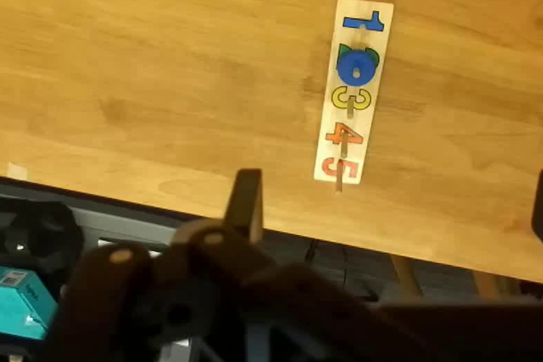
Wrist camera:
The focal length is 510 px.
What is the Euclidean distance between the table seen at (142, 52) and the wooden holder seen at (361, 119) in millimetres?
242 millimeters

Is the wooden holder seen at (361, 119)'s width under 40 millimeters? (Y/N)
N

